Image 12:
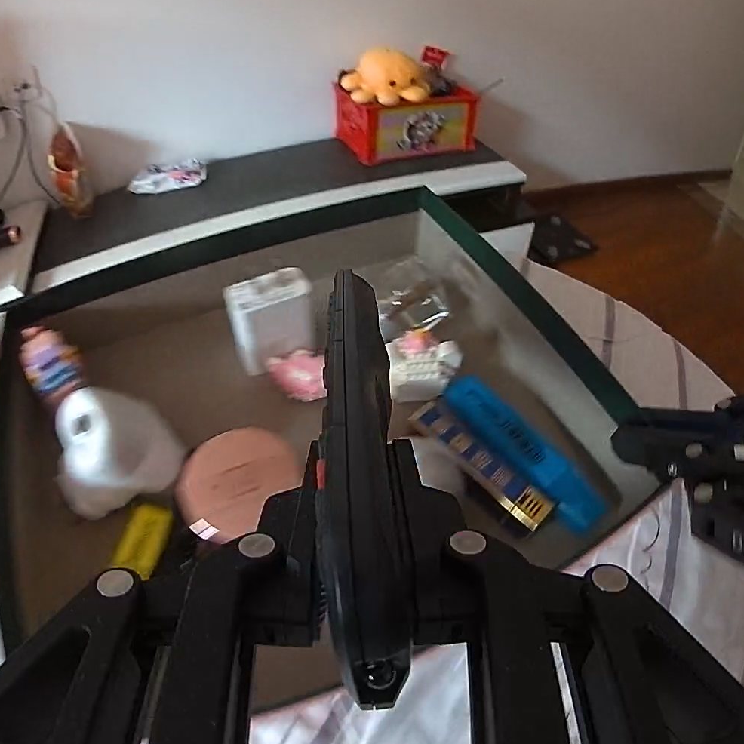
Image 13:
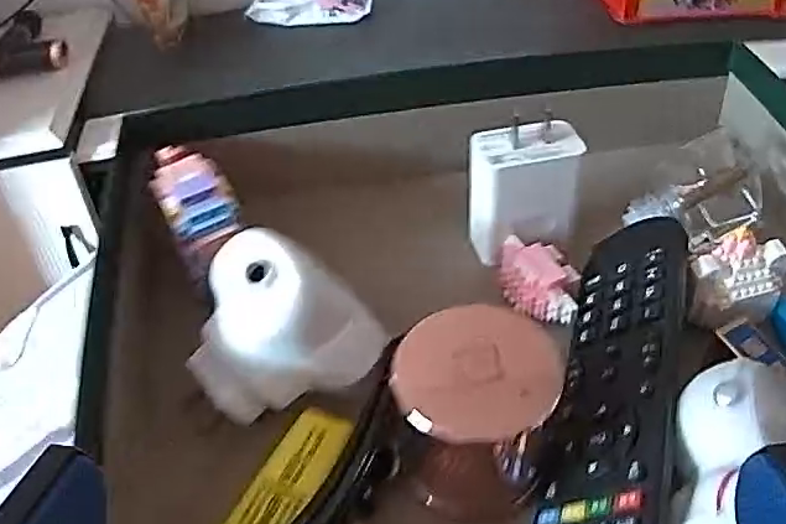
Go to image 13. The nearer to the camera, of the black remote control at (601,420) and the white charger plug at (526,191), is the black remote control.
